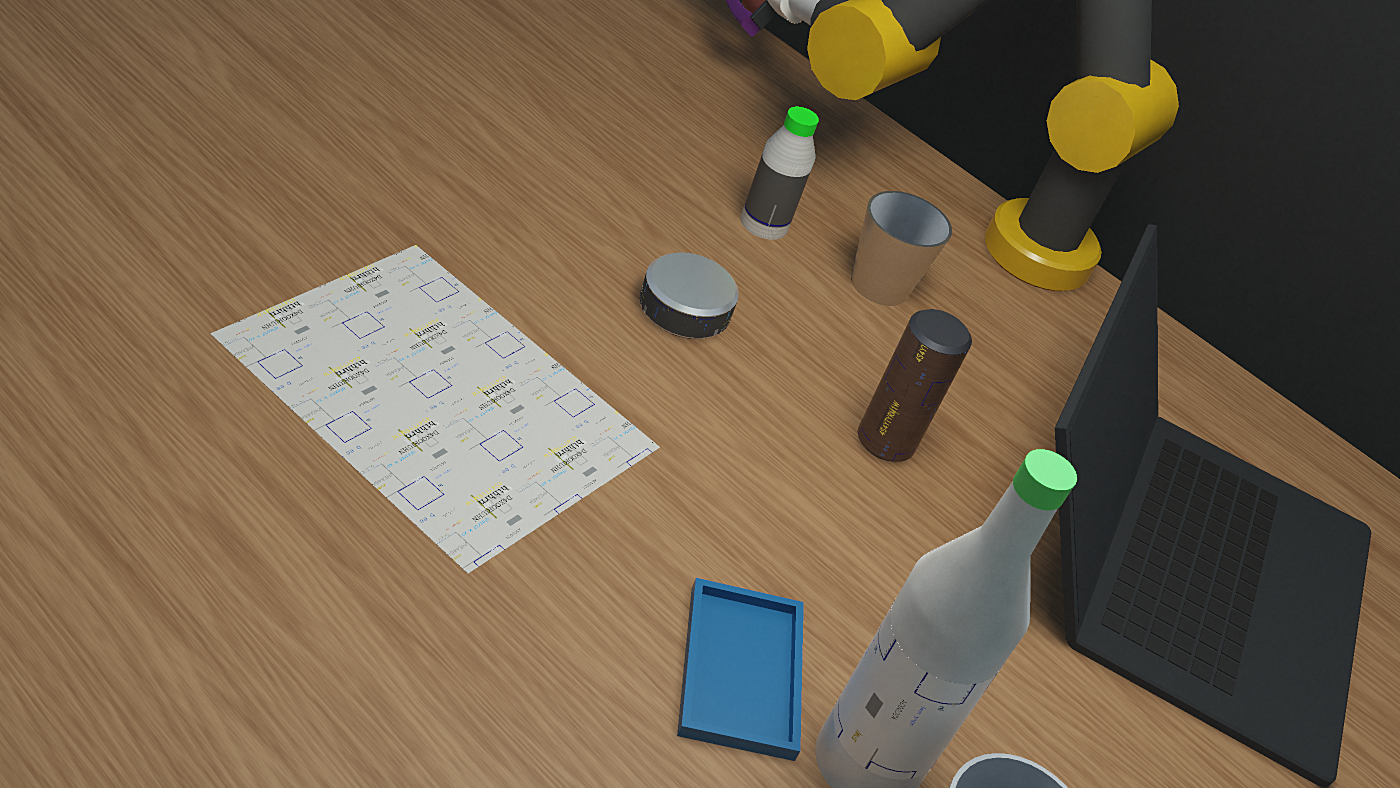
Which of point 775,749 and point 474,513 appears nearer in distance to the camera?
point 775,749

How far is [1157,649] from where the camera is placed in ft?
3.59

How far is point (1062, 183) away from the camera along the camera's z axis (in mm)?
1387

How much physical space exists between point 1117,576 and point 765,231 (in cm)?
47.2

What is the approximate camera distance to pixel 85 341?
105.4cm

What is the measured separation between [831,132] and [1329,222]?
52.5cm

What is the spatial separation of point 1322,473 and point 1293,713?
33.3 cm

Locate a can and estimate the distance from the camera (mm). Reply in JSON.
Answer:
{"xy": [914, 384], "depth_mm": 1127}

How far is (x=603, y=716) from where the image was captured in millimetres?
936

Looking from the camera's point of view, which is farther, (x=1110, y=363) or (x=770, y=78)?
(x=770, y=78)

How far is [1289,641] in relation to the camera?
1.14m

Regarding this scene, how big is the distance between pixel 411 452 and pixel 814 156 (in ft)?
1.66

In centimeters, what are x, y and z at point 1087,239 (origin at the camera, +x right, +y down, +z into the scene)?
(40.5, -16.2, 146.4)

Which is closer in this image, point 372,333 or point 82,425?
point 82,425

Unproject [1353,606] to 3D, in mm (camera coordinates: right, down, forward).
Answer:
(558, 181, 1193)

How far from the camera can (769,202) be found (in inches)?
53.06

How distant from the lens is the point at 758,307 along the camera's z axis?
129.5 centimetres

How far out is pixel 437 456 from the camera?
1.06 m
